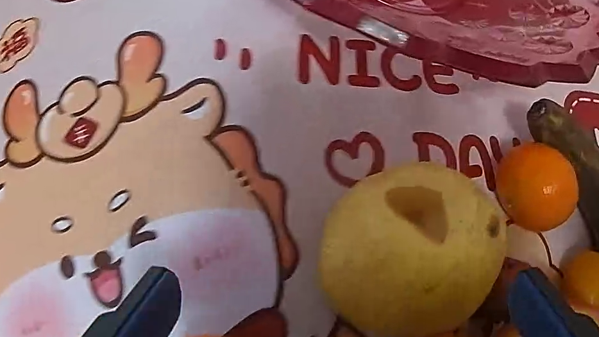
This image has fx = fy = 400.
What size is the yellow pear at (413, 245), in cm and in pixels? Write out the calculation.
True size ≈ 6.6 cm
Edges: (391, 336), (434, 163)
Size in the image = √((434 − 391)² + (336 − 163)²) = 178 px
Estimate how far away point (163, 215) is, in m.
0.161
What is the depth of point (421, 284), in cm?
12.1
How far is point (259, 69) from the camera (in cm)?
19.6
